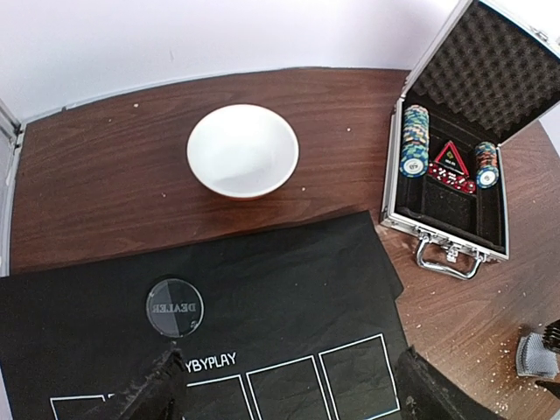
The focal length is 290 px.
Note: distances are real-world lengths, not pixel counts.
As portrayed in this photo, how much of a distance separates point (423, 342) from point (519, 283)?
21.6cm

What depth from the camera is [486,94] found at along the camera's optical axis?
13.42 inches

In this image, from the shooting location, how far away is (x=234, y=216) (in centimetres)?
32.9

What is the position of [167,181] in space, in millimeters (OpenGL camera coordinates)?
(-145, 45, -331)

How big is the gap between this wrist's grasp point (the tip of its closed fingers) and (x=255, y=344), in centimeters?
20.2

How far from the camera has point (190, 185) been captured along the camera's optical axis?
334 mm

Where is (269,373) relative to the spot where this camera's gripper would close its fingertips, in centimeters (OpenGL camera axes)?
(-2.0, -10.4, -17.6)

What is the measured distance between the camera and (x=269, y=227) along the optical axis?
33.1 centimetres

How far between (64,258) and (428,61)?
0.518 metres

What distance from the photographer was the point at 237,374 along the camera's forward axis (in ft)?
0.869

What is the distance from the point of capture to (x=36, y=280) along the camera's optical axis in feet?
0.836

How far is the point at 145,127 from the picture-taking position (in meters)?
0.354

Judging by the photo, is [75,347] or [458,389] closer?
[458,389]

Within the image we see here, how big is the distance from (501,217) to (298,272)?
319 millimetres

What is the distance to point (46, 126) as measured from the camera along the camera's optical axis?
33.1 cm

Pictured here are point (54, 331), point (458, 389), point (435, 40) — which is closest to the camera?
point (458, 389)

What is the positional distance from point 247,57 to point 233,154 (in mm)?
182

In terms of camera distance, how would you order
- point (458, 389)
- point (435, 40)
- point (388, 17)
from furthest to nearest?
1. point (388, 17)
2. point (435, 40)
3. point (458, 389)

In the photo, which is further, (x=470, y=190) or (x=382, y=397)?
(x=470, y=190)

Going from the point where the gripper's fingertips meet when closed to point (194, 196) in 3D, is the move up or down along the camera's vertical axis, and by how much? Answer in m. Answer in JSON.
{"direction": "up", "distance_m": 0.078}

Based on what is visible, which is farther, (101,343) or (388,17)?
(388,17)

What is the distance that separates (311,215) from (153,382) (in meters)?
0.287

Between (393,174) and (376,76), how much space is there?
0.225 m

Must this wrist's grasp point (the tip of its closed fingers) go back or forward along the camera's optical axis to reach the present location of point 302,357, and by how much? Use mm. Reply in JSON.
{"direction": "forward", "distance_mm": 185}

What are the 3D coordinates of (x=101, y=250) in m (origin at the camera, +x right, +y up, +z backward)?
(-0.214, -0.036, -0.288)

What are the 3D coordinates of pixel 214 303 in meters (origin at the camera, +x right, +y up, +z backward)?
(-0.075, -0.086, -0.287)

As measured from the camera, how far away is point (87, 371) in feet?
0.774
